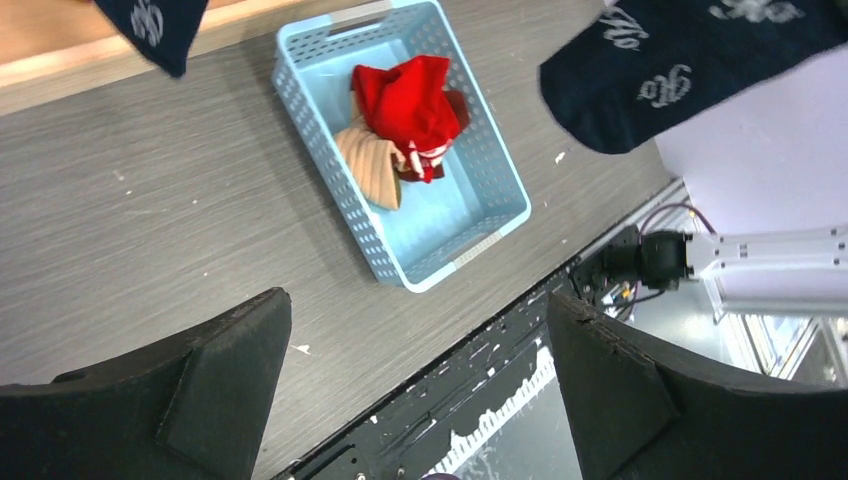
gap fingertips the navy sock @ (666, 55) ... 6.6 in
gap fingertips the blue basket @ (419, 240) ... 16.0 in
